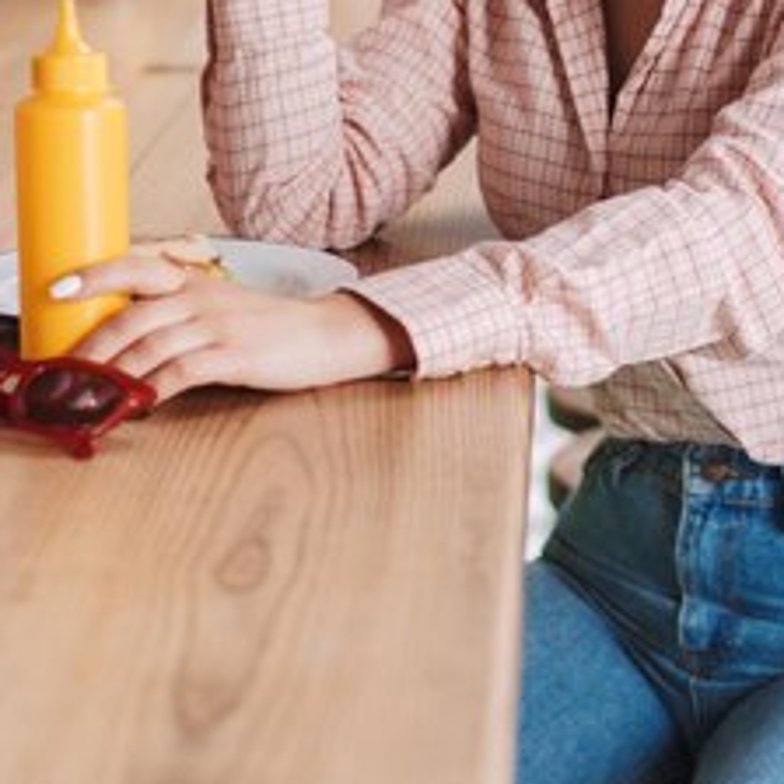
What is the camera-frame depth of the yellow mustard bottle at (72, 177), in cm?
138.4
